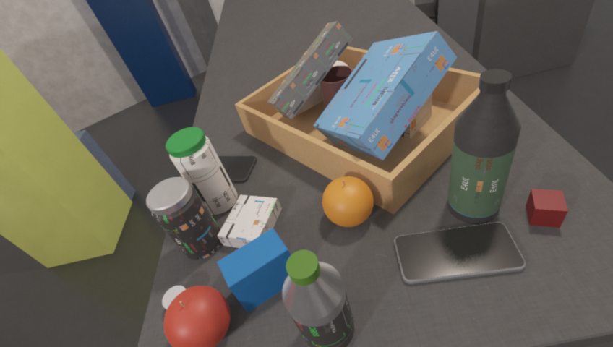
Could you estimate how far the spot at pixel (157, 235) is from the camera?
Roughly 1778 mm
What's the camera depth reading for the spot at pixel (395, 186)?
Roughly 487 mm
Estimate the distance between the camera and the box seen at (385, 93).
Roughly 513 mm
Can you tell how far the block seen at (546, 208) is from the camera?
Roughly 433 mm
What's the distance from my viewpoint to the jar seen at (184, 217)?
Roughly 472 mm
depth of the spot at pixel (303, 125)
Roughly 736 mm
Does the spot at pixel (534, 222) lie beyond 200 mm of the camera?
Yes
